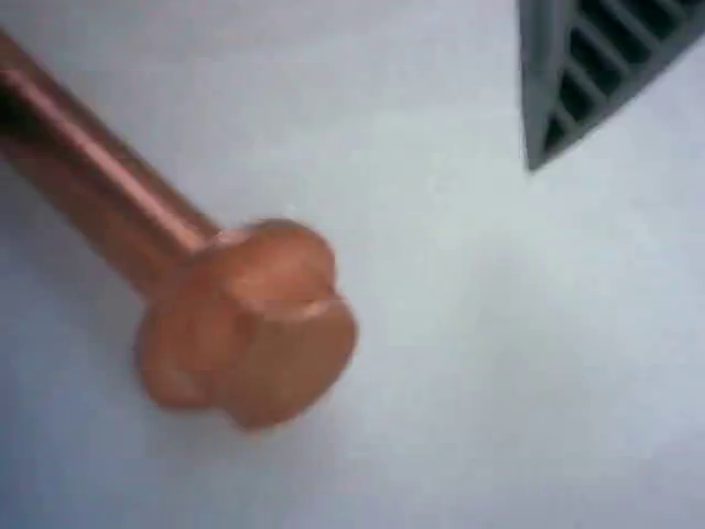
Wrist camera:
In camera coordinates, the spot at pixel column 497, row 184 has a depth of 12.6 centimeters.
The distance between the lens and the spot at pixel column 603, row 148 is 11.5 centimeters.
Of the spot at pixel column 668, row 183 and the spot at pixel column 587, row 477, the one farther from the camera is the spot at pixel column 587, row 477.
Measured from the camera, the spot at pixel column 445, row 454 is 19.1 centimeters away.
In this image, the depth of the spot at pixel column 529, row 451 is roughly 17.7 centimeters.
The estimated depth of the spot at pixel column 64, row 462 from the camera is 18.4 centimeters.
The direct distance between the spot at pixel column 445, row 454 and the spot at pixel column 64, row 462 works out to 14.2 centimeters.
